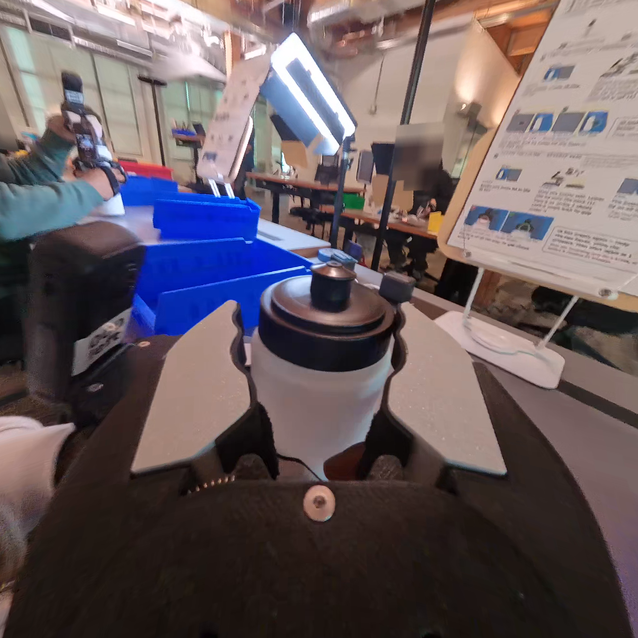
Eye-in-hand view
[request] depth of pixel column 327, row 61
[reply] 495.7 cm
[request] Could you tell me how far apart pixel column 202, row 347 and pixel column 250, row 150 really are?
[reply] 483.9 cm
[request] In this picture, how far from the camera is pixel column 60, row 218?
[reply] 64.1 cm
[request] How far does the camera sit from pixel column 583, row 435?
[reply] 35.2 cm
